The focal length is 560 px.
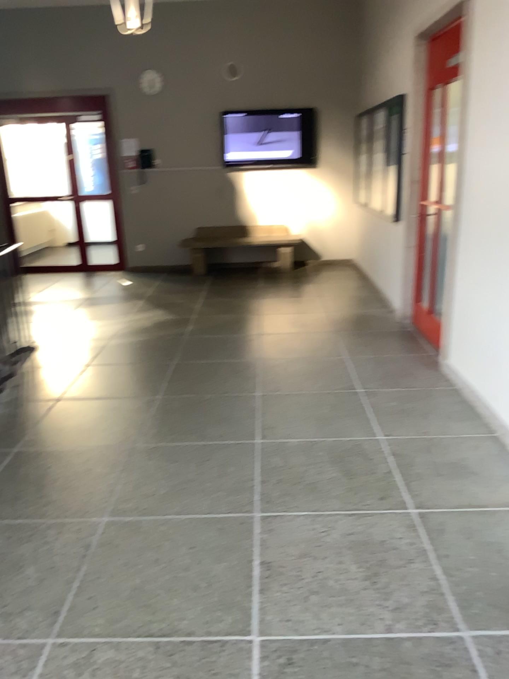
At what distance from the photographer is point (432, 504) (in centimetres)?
252

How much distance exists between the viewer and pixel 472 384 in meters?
3.54

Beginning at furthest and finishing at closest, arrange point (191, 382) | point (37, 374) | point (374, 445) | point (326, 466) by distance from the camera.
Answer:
point (37, 374)
point (191, 382)
point (374, 445)
point (326, 466)

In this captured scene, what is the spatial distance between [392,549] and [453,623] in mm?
393

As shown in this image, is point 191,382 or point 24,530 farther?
point 191,382

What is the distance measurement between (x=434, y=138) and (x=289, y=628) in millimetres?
3864

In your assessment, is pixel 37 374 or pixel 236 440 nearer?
pixel 236 440

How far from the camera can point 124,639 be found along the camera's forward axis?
1877mm

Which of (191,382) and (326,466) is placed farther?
(191,382)

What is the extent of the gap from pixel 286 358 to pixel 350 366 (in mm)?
507

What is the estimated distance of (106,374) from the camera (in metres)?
4.21

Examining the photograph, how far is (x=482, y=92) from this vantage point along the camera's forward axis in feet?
10.7

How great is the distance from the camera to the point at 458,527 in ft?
7.72

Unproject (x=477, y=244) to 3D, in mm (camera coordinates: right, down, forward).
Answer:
(1345, -567, 3408)

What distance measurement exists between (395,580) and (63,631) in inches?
46.8

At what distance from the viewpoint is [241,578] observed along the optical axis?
2.13m

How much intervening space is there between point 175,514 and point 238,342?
2.39m

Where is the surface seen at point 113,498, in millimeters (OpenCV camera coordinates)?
(-669, 762, 2656)

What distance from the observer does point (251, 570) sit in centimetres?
216

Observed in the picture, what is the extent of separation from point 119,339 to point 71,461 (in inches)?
81.7

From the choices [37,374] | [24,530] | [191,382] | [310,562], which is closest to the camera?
[310,562]

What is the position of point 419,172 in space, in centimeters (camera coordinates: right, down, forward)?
(139, -140, 478)

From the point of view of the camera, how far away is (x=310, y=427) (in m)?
3.29
